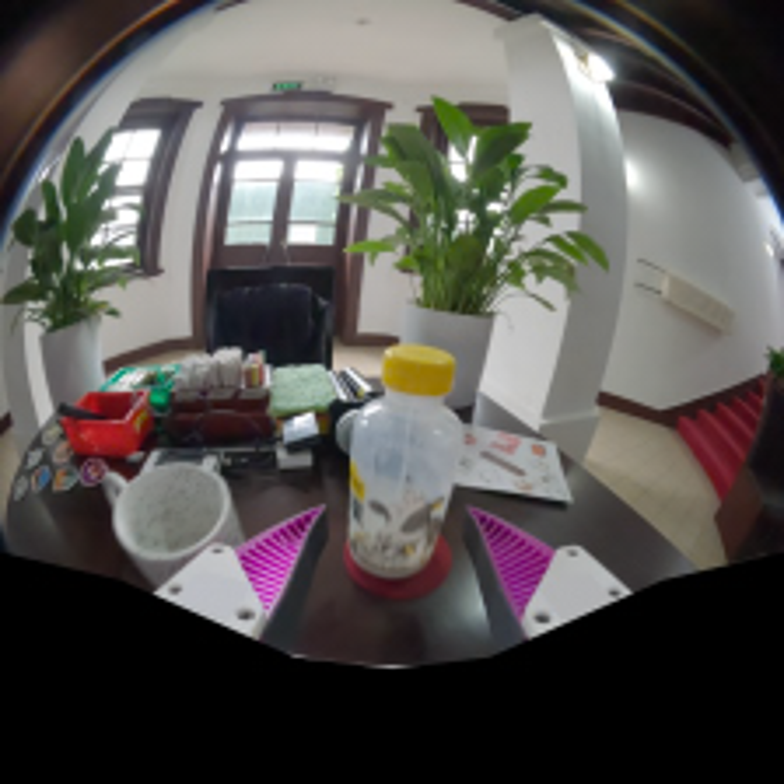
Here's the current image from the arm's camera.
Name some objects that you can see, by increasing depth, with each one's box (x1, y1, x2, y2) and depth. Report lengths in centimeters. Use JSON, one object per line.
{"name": "plastic bottle with yellow cap", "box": [350, 343, 462, 578], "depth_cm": 15.5}
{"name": "white mug", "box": [102, 466, 245, 588], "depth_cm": 17.1}
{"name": "red round coaster", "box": [343, 536, 452, 602], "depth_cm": 21.1}
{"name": "potted green plant", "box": [340, 98, 609, 406], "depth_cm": 36.2}
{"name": "white printed booklet", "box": [455, 424, 574, 504], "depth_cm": 37.2}
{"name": "green sponge cloth", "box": [270, 364, 336, 416], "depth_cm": 41.3}
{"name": "black office chair", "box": [206, 266, 332, 368], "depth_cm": 79.2}

